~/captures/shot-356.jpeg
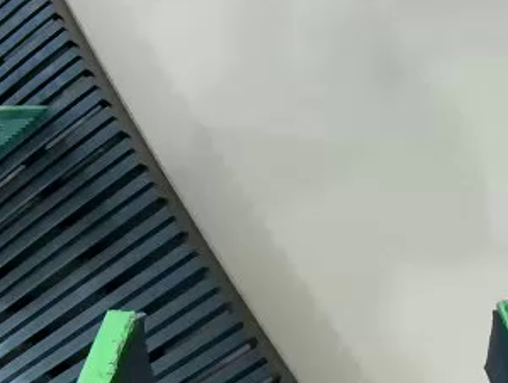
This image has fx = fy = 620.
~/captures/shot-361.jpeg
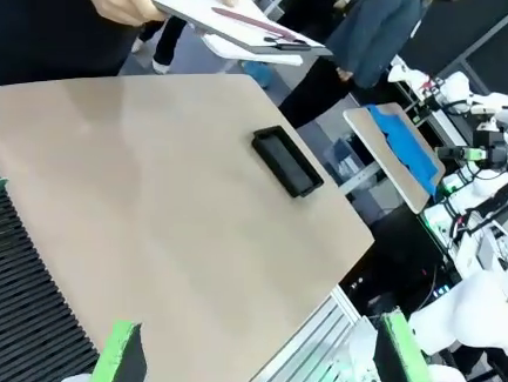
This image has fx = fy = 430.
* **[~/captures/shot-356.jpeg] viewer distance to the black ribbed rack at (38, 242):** 25 cm
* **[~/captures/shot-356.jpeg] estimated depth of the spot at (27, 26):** 26 cm
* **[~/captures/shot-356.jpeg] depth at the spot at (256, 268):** 25 cm
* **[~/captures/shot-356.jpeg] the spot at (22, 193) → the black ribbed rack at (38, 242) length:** 2 cm
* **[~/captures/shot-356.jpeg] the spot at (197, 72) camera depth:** 26 cm
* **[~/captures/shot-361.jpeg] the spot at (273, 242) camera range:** 82 cm
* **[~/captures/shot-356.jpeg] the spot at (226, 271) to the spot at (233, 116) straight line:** 6 cm
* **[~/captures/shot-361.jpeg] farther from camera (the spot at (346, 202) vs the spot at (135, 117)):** The spot at (346, 202)
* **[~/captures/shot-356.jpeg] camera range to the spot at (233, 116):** 26 cm
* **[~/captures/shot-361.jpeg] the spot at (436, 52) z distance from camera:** 421 cm
